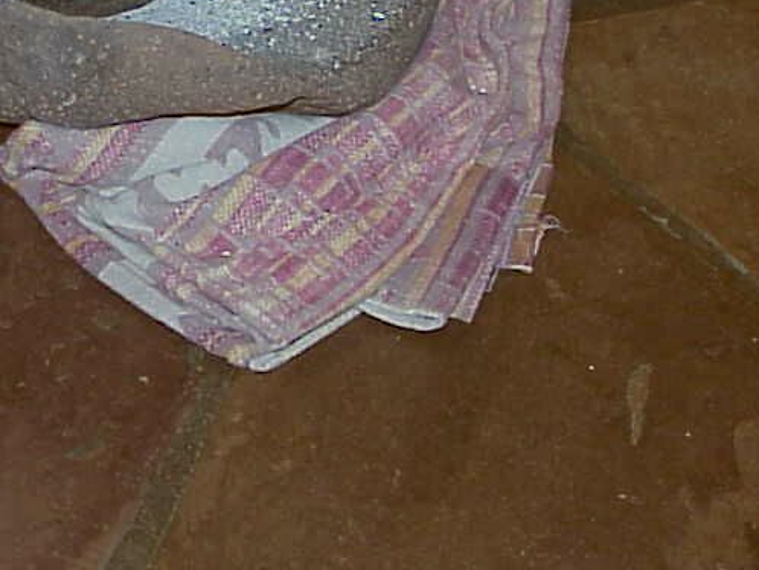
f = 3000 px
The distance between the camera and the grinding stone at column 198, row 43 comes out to one hundred seventy-five centimetres.
